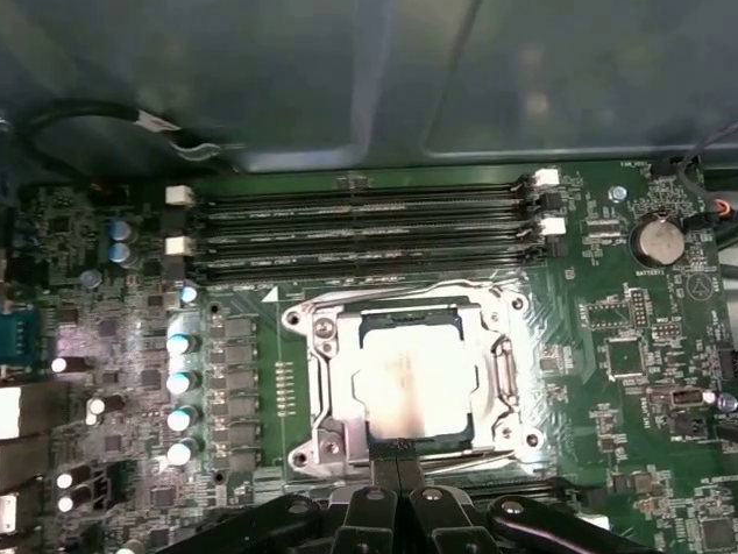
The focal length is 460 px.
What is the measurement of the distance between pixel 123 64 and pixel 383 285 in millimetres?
117

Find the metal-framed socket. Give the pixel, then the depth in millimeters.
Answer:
[311,382], 182 millimeters

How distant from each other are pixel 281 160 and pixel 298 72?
0.062 m

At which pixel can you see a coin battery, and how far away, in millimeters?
(658, 238), 199 millimeters

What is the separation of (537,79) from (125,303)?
0.570 feet

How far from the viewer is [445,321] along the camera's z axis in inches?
7.36

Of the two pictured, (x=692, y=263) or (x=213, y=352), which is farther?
(x=692, y=263)

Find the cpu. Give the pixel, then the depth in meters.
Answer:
(410, 386), 0.181 meters

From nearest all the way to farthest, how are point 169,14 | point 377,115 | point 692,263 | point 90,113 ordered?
point 169,14
point 90,113
point 377,115
point 692,263

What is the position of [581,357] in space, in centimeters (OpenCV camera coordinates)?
(9.0, 3.4, 19.5)

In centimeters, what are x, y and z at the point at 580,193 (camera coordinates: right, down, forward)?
(9.5, -3.7, 20.7)

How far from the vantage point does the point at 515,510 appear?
104mm

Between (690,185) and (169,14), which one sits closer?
(169,14)

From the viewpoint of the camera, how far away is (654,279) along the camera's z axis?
0.203 m

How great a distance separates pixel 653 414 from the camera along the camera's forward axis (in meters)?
0.194

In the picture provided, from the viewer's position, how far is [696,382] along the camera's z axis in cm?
19.7

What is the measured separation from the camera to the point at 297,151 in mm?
188

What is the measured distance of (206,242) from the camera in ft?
0.608

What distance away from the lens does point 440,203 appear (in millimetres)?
200

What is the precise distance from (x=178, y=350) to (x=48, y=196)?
8.8 cm
